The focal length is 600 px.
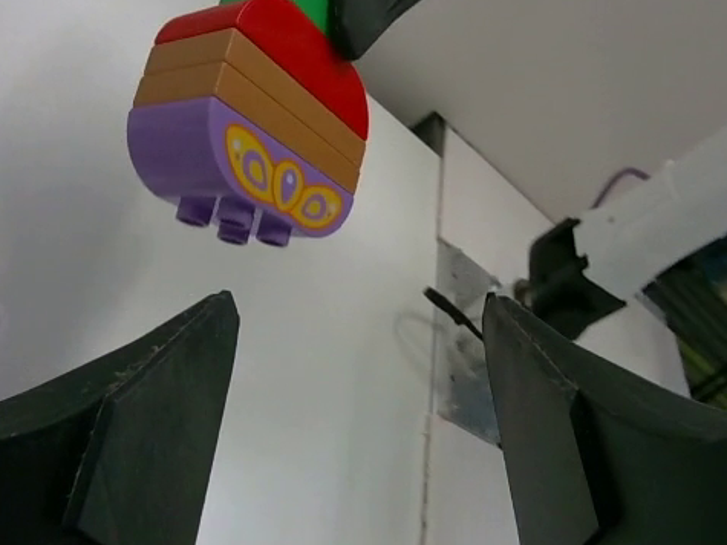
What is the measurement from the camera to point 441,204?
681mm

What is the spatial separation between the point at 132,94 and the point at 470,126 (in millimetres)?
448

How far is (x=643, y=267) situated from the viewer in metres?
0.457

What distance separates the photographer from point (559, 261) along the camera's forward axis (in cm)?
50.2

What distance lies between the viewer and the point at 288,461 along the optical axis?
0.407 m

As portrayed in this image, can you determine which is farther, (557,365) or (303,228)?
(303,228)

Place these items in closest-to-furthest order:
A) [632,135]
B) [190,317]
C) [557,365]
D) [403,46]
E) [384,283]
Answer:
[557,365]
[190,317]
[384,283]
[403,46]
[632,135]

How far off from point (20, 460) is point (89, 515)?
19 millimetres

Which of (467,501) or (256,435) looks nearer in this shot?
(256,435)

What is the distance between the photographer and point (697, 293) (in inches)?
158.26

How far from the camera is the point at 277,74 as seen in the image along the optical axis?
0.155m

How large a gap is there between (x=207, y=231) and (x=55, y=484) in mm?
377

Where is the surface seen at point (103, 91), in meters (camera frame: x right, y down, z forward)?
(-0.184, -0.129, 0.422)

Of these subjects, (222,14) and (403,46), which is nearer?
(222,14)

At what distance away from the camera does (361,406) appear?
0.472 meters

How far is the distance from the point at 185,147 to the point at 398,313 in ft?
1.380

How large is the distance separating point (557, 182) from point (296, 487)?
1.898ft

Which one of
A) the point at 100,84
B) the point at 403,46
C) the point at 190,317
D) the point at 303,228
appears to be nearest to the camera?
the point at 190,317

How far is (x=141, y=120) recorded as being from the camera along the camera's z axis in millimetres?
148

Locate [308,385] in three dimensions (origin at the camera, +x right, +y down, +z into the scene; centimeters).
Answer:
(-4.0, 8.1, 44.4)

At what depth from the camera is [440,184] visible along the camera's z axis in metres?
0.705

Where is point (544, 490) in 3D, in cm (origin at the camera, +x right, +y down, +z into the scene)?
(2.9, 3.5, 9.8)
